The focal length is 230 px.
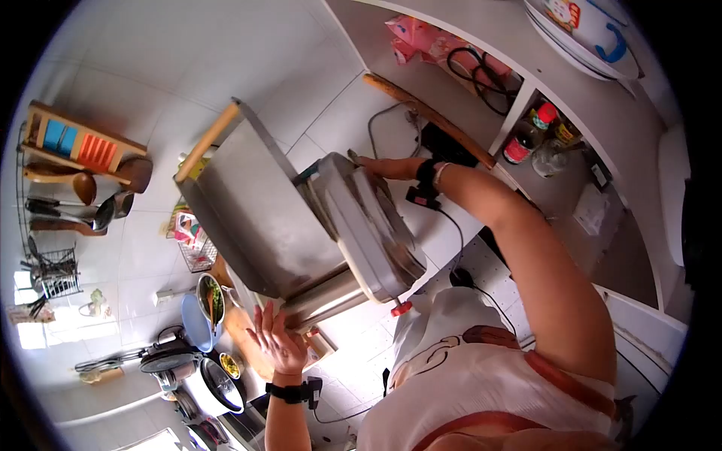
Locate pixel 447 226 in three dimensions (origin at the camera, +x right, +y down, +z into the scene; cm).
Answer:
(25.7, -1.4, 56.3)

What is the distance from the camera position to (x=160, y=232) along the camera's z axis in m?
0.552

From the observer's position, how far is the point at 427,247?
0.566m

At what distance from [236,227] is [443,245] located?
1.583 ft

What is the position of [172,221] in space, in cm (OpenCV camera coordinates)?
(-52.9, -3.1, 54.8)

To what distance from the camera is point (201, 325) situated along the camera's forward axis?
0.942 m

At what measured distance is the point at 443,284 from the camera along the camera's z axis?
1157 mm

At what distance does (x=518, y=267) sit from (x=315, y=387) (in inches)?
15.95

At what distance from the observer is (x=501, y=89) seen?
0.436 meters

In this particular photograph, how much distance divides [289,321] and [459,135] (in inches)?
23.01

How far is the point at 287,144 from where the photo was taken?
2.328 ft

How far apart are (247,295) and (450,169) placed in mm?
411

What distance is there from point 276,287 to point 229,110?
0.312 m

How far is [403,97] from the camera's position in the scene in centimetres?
57.1

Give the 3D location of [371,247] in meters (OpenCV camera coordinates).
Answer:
(0.030, 0.020, 0.293)

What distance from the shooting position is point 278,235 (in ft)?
1.203

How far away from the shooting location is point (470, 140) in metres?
0.498
